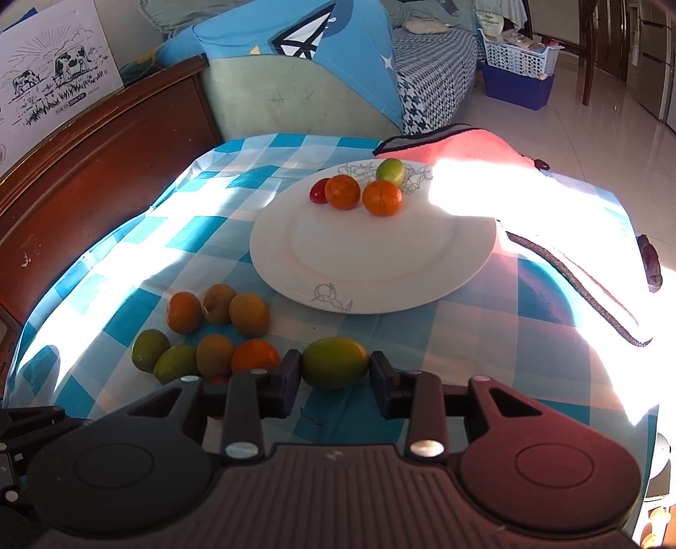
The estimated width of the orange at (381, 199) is 3.4cm.
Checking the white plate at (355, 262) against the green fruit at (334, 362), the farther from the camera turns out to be the white plate.
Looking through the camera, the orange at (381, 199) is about 25.4cm away.
